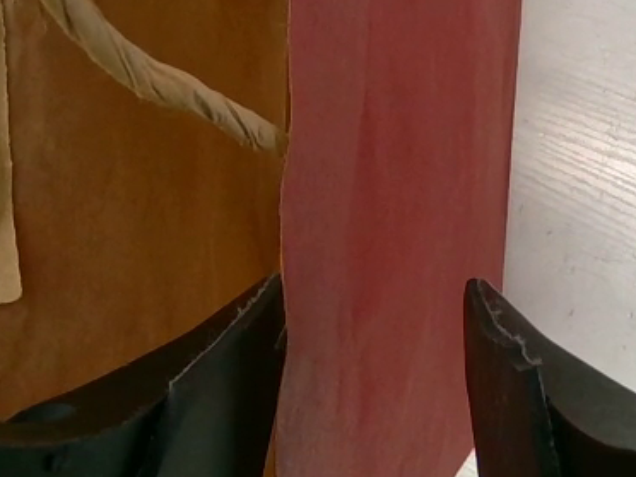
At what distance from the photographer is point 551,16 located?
341mm

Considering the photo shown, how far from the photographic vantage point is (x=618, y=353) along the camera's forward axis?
1.102ft

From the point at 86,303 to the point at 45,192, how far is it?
0.039 metres

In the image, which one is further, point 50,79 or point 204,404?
point 50,79

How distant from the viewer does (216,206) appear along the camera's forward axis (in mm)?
296

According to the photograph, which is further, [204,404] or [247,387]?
[247,387]

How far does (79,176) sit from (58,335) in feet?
0.162

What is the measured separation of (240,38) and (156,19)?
57 millimetres

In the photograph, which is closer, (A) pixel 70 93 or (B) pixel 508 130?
(A) pixel 70 93

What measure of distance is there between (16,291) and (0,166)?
0.034 metres

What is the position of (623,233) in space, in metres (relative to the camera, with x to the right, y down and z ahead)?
(0.159, -0.002, 0.332)

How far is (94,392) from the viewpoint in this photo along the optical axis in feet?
0.288

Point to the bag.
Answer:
[402,55]

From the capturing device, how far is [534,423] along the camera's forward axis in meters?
0.072

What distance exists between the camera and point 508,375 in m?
0.089

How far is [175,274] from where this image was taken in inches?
10.57

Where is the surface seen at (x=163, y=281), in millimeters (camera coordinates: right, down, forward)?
(-57, 16, 262)

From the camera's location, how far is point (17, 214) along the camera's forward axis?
19.9cm
